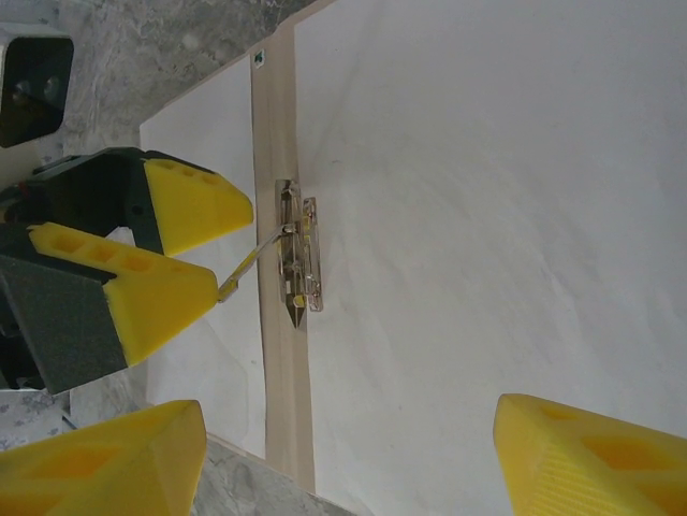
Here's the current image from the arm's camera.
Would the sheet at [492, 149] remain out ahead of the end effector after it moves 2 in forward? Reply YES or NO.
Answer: YES.
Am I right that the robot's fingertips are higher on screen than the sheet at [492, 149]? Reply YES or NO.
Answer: NO.
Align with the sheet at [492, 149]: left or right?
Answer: Right!
